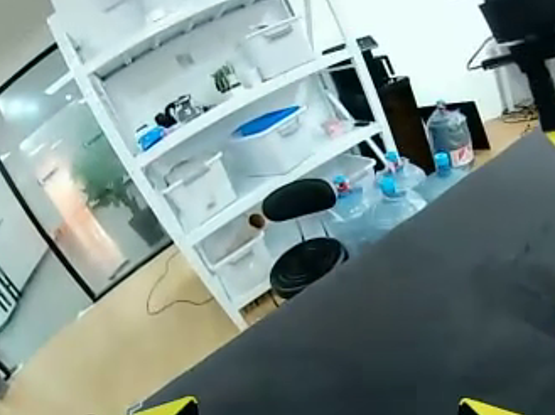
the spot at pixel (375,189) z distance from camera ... 147 cm.
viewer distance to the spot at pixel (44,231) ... 273 cm.
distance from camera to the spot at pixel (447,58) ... 235 cm.
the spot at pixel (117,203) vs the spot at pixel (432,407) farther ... The spot at pixel (117,203).
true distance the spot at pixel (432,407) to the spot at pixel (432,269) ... 21 cm.
